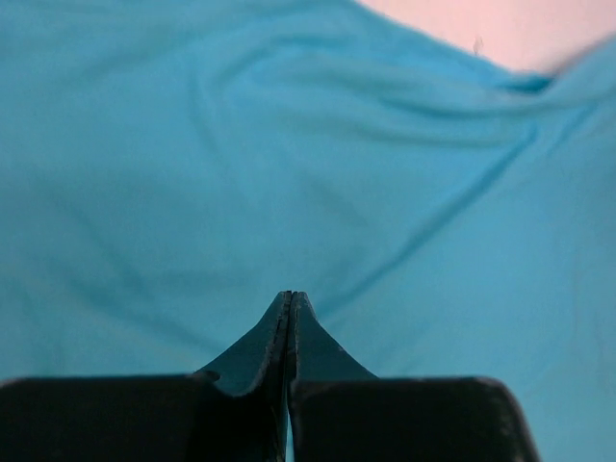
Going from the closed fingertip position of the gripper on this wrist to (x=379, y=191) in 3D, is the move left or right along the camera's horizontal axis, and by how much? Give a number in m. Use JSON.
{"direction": "right", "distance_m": 0.050}

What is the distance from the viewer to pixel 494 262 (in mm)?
271

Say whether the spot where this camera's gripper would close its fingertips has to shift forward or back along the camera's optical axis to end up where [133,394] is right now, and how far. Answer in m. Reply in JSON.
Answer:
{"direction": "back", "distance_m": 0.116}

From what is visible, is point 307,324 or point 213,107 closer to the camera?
point 307,324

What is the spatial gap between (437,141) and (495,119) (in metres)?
0.049

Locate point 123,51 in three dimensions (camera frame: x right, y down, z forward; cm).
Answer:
(-9.9, -9.5, 19.2)

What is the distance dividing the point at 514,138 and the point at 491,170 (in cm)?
3.0

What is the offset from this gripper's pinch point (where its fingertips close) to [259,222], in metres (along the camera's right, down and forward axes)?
(-0.024, -0.031, 0.073)

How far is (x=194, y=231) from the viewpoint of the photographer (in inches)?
8.32

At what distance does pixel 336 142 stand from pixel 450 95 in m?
0.087

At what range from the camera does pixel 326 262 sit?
23.5 cm

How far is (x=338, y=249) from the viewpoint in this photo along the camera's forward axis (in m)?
0.236

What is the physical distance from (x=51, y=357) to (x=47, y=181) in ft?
0.306

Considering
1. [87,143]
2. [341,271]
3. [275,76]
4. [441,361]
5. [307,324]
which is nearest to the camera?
[307,324]

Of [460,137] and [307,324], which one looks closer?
[307,324]

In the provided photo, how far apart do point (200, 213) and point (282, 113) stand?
0.244ft

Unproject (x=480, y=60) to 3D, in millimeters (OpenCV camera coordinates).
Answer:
(112, -117, 251)

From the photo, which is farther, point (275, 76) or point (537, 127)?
point (537, 127)

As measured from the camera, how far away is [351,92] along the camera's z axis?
228 millimetres

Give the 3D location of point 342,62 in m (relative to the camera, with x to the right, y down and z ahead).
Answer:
(0.017, -0.103, 0.224)

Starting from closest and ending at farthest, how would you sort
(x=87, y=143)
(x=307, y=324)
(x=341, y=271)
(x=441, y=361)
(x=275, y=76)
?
(x=307, y=324), (x=87, y=143), (x=275, y=76), (x=341, y=271), (x=441, y=361)

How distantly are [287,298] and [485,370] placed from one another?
0.705 feet

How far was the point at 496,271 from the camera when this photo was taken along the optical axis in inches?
10.71

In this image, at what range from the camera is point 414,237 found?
250 mm

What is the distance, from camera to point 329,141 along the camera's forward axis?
227mm

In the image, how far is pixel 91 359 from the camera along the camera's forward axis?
0.203 metres

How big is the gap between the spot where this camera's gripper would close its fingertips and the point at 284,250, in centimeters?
8.0
